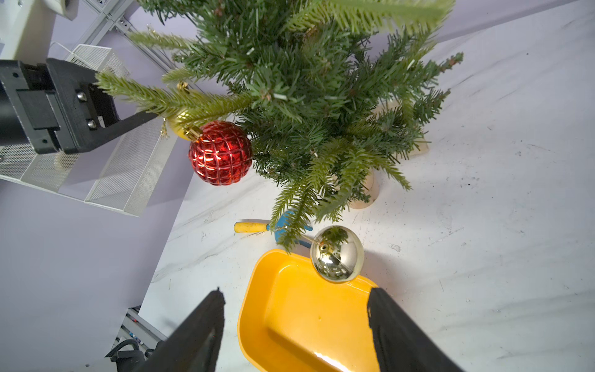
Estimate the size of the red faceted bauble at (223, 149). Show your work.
True span: about 5.6 cm
Edge pixels: (204, 180), (239, 127)
Apparent span = sqrt((239 - 204)^2 + (180 - 127)^2) = 64 px
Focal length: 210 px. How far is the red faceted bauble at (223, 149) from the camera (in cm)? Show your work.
Depth = focal length * true span / apparent span = 210 * 5.6 / 64 = 18.4 cm
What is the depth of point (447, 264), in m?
0.310
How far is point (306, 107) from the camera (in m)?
0.151
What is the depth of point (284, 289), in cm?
42.3
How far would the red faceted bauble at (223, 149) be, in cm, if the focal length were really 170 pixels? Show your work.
Depth = focal length * true span / apparent span = 170 * 5.6 / 64 = 14.9 cm
